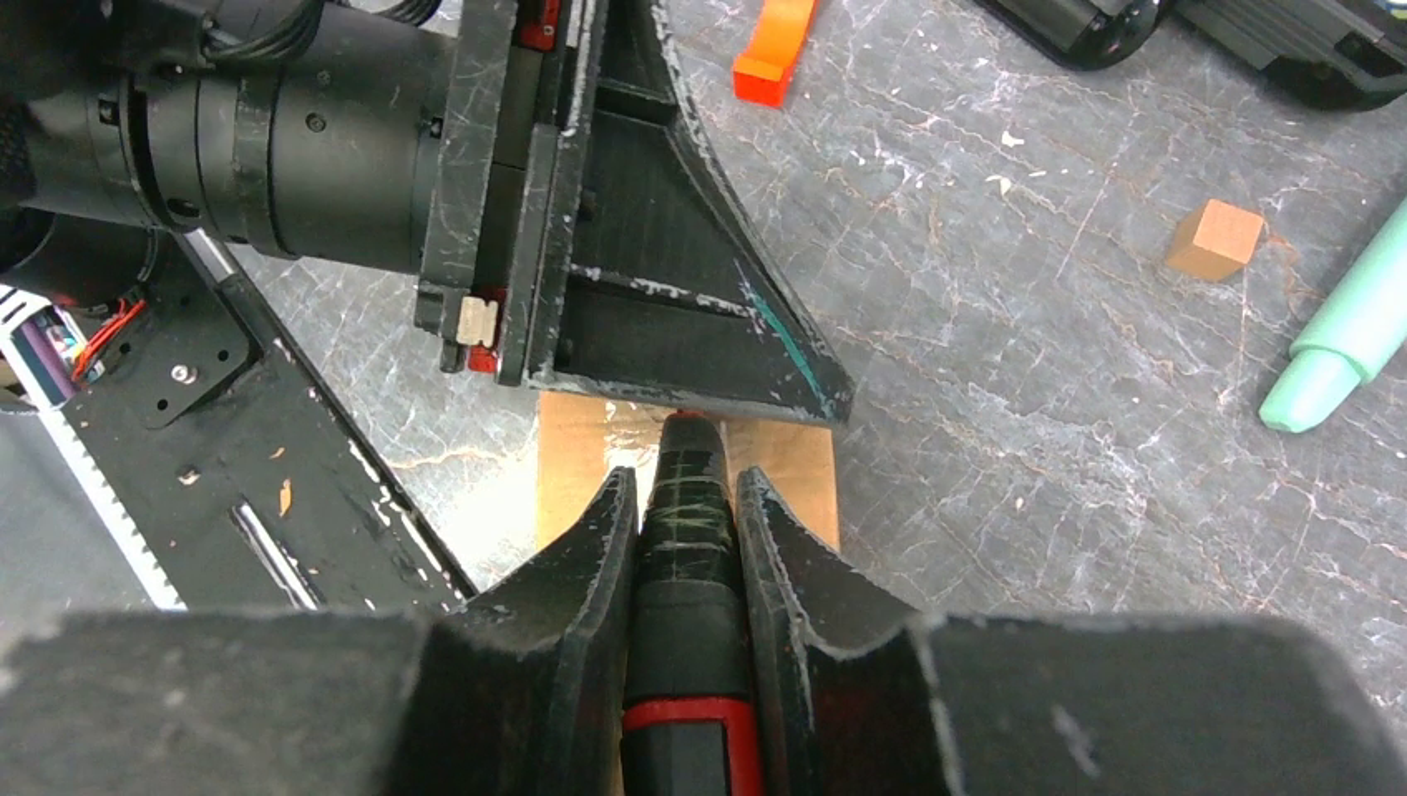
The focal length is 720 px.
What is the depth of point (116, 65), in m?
0.133
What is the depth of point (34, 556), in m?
0.370
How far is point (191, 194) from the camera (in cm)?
14.6
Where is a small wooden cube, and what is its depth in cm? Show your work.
Position in the image: (1218, 232)
Endpoints: (1203, 277), (1227, 205)
Span in pixels = √((1227 − 1203)² + (277 − 205)²) = 76 px
True span ≈ 3.3 cm
Depth = focal length × true span / span in pixels = 720 × 3.3 / 76 = 31.3 cm
